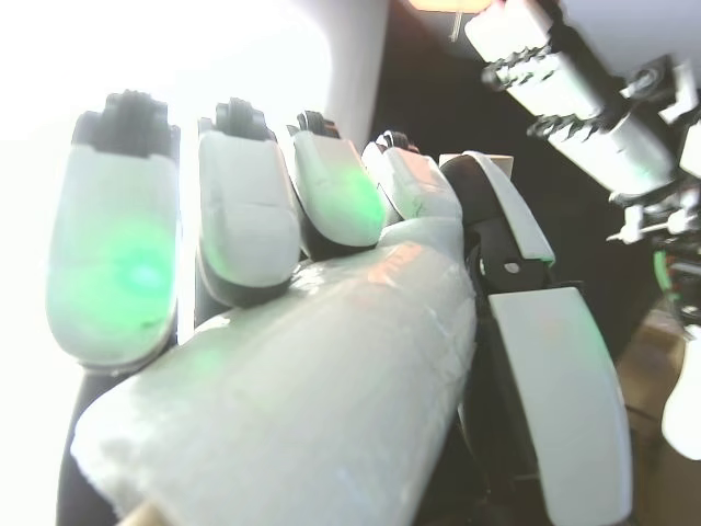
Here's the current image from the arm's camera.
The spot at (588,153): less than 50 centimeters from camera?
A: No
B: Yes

B

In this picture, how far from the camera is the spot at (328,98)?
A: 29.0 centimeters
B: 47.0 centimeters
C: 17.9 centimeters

B

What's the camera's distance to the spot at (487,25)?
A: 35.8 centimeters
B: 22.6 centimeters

B

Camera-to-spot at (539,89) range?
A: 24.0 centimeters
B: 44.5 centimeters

A

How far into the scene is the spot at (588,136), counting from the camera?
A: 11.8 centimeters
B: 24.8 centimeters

B

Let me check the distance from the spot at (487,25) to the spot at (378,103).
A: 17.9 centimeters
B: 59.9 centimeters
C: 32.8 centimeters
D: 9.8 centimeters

C

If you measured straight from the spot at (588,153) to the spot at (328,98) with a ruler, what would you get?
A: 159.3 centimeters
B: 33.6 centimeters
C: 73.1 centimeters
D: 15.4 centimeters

B

